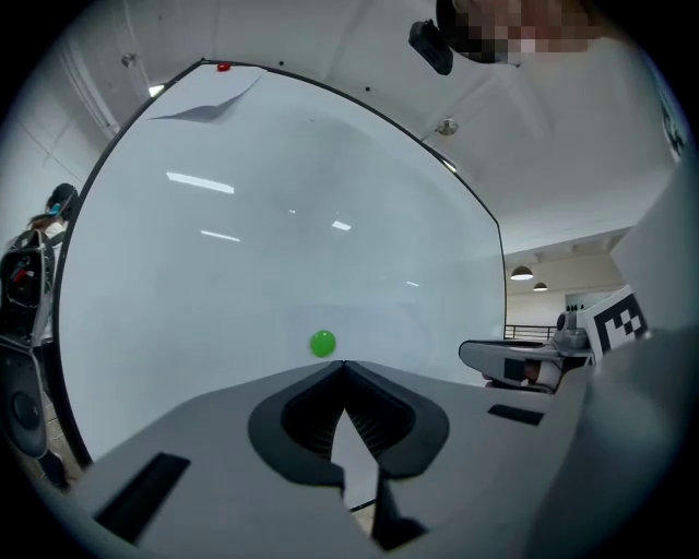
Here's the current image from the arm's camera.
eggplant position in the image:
not in the image
